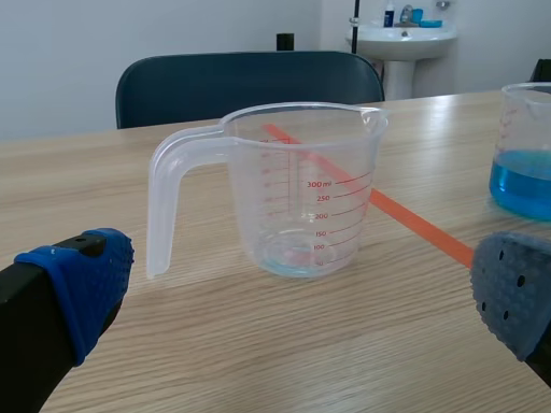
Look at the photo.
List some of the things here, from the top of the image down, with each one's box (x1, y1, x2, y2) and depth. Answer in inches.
- metal faucet: [399, 4, 413, 26]; 84.0 in
- white pedestal sink: [357, 25, 457, 100]; 82.6 in
- dark blue chair: [116, 52, 384, 129]; 25.2 in
- clear plastic measuring cup: [146, 103, 387, 277]; 8.2 in

